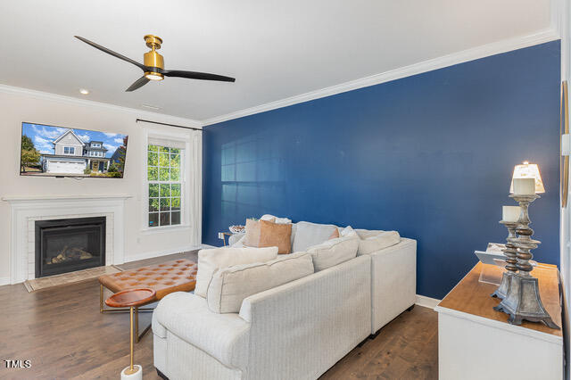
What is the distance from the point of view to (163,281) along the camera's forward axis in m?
2.75

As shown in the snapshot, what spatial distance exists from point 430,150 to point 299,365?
2506 millimetres

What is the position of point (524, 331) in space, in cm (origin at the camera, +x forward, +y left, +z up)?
(123, -102, -60)

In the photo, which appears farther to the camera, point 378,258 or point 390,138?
point 390,138

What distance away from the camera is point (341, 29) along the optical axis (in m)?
2.48

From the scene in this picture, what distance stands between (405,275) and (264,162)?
2806mm

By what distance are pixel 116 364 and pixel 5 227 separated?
10.5ft

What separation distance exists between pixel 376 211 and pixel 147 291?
2587 millimetres

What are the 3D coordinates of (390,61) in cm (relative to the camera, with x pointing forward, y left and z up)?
(310, -112, 137)

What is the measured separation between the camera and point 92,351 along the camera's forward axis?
231 centimetres

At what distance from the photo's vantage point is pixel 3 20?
92.1 inches

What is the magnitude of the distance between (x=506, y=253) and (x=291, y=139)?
328cm

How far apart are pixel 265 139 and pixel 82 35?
8.95ft

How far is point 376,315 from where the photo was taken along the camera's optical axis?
8.17 ft

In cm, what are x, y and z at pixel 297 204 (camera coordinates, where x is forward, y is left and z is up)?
(436, -18, -22)

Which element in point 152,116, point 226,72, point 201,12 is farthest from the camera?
point 152,116

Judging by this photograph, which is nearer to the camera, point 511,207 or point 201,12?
point 511,207

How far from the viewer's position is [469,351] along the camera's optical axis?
136cm

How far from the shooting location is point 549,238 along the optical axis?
248 cm

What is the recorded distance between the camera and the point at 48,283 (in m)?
3.92

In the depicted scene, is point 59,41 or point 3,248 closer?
point 59,41

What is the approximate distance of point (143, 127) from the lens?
17.0ft

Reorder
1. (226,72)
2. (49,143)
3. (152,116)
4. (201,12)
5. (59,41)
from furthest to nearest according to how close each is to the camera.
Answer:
1. (152,116)
2. (49,143)
3. (226,72)
4. (59,41)
5. (201,12)
